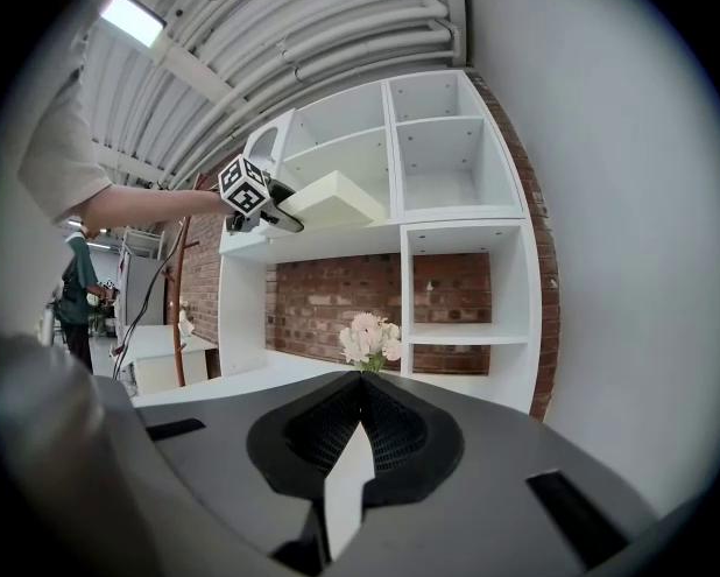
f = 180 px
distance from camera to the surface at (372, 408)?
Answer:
9.1cm.
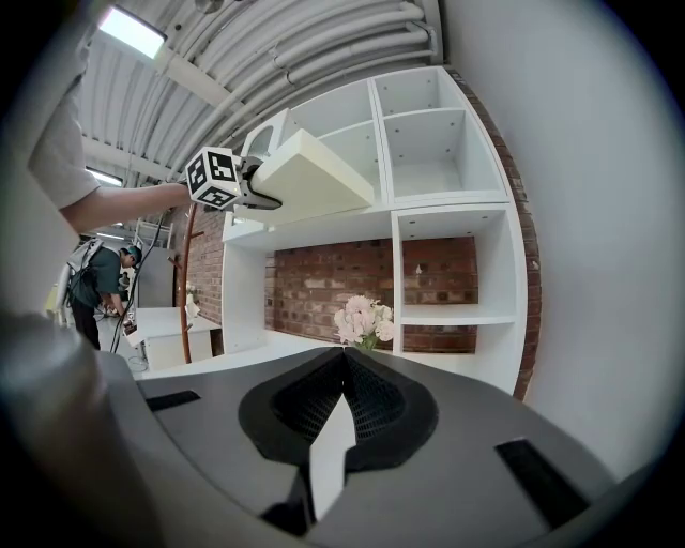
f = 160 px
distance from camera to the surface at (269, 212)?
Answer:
40.3cm.
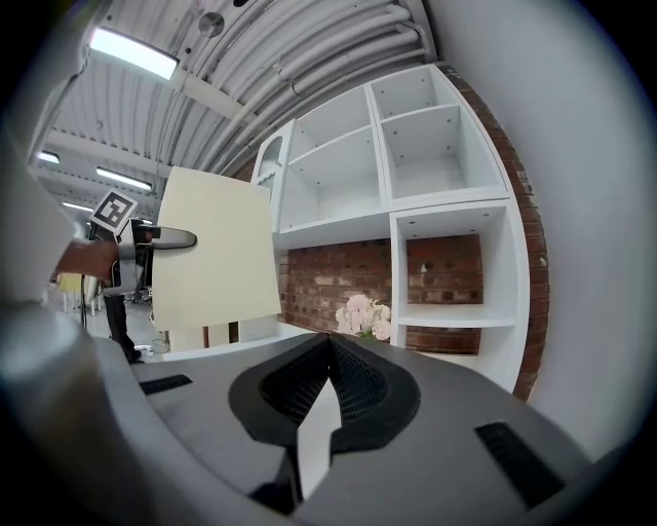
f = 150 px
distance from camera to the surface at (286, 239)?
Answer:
68.1cm.
